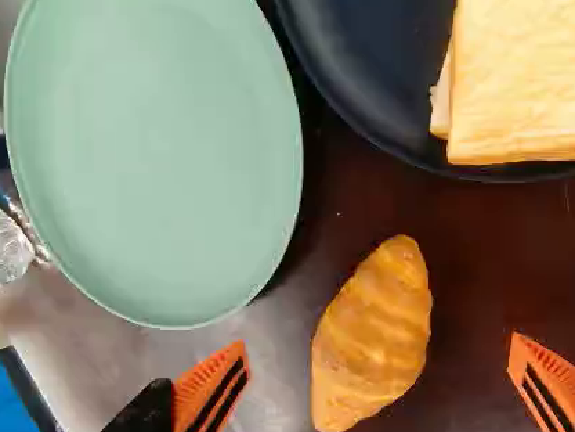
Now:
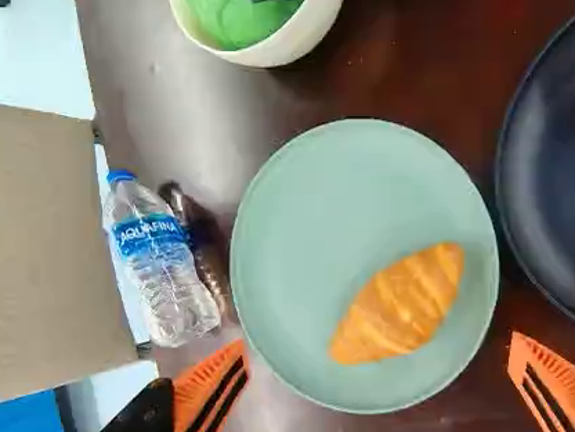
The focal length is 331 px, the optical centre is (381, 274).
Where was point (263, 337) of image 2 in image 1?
[74, 259]
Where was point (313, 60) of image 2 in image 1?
out of view
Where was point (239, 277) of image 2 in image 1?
[29, 190]
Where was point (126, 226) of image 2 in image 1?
out of view
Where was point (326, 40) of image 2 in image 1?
out of view
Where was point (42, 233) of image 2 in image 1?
out of view
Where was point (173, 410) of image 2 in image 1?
on the gripper
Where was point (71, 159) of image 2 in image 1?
out of view
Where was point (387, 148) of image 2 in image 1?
out of view
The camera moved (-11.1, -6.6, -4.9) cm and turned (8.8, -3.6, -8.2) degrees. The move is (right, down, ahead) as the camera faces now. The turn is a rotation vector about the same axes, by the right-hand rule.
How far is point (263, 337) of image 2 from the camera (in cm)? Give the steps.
Match in image 1: (74, 259)
Lens distortion: small
Without the rotation = (74, 259) rotated by (-8.8, 3.6, 8.2) degrees = (113, 269)
Disparity in x = 113 − 263 = -150 px
Pixels from centre = 113 − 381 = -268 px
Depth = (focal length × move right − pixels from centre × move ahead) ÷ disparity = (331 × (-11.1) − (-268) × (-4.9)) ÷ (-150) = (-3674.1 − 1313.2) ÷ (-150) = -4987.3 ÷ (-150) = 33.2 cm
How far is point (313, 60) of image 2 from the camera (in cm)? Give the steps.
Match in image 1: out of view, so can't triangulate
Depth ≈ 30.8 cm
